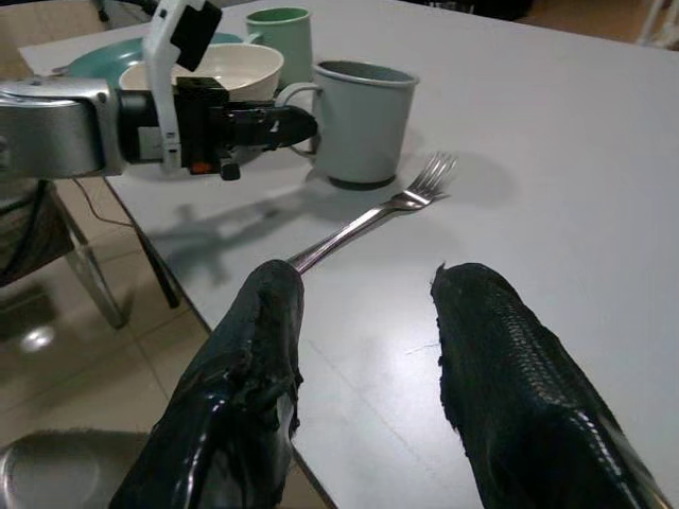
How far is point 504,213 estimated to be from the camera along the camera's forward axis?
32.2 centimetres

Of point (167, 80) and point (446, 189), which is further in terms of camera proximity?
point (446, 189)

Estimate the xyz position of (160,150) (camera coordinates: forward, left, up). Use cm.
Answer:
(27.1, 11.2, 6.3)

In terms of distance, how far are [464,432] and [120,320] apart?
122.8 centimetres

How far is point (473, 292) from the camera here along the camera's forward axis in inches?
3.17

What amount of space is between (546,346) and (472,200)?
11.28 inches

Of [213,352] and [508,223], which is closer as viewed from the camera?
[213,352]

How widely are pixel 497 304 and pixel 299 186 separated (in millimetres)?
310

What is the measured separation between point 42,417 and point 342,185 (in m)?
0.951

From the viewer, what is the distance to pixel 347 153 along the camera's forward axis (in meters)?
0.337

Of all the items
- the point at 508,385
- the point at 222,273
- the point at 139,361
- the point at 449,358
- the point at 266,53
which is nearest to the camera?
the point at 508,385

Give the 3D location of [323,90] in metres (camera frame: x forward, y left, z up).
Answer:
(0.316, 0.011, 0.117)

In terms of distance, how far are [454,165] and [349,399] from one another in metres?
0.237

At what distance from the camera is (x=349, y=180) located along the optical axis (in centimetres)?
35.4

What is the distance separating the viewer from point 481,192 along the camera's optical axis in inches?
13.53

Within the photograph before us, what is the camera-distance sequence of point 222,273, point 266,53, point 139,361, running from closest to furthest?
point 222,273 < point 266,53 < point 139,361

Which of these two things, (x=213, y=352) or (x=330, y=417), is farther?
(x=330, y=417)

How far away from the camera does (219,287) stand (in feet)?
0.945

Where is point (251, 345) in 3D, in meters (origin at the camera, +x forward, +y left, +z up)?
(0.067, 0.013, -0.015)

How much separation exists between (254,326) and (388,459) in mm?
154

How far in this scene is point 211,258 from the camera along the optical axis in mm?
311

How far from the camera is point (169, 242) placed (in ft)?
1.075

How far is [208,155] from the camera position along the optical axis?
28.8cm
